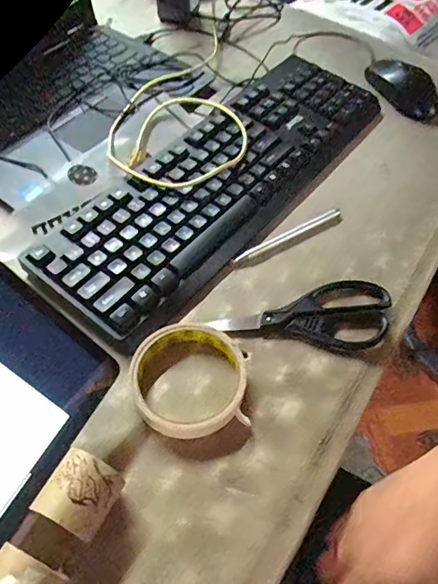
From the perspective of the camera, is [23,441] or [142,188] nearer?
[23,441]

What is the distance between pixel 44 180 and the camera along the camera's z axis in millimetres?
458

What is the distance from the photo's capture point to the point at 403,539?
0.28 meters

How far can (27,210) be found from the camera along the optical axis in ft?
1.45

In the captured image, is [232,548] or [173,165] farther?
[173,165]

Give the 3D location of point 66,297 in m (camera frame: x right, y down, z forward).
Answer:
(-0.128, 0.005, 0.370)

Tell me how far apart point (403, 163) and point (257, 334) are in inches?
11.20

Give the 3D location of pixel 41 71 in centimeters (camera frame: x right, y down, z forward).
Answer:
(-22.3, -27.7, 55.8)

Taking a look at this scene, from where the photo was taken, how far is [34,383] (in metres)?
0.27

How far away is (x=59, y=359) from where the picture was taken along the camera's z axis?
28.7 centimetres

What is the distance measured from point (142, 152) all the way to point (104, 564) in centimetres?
38.6

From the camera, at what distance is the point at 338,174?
489 mm

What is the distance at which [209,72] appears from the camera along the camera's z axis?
1.924ft

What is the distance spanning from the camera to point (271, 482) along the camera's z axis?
1.006ft

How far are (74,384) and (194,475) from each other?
10.5cm

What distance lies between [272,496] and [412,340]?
108.5 cm

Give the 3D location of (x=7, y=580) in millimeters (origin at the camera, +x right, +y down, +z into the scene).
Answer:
(-110, 151, 232)

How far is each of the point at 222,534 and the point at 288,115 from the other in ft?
1.42

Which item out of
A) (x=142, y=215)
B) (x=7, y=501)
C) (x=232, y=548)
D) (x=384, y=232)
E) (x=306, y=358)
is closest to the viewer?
(x=7, y=501)

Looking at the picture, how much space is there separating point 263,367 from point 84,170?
0.28 meters

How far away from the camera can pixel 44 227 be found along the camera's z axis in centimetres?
43.4

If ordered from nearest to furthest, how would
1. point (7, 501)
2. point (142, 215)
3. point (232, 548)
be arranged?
1. point (7, 501)
2. point (232, 548)
3. point (142, 215)

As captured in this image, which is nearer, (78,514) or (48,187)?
(78,514)
